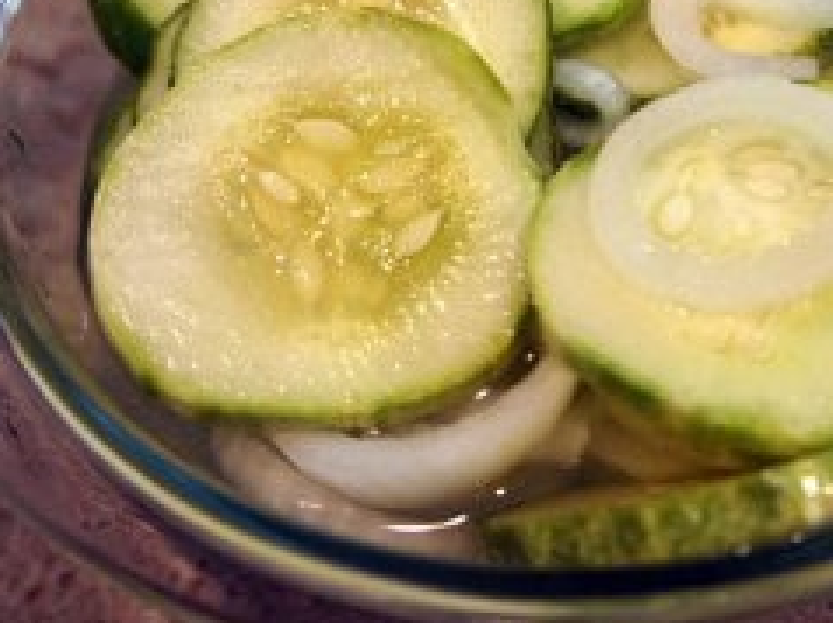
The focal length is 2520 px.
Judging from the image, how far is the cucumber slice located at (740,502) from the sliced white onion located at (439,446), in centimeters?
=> Around 3.4 cm.
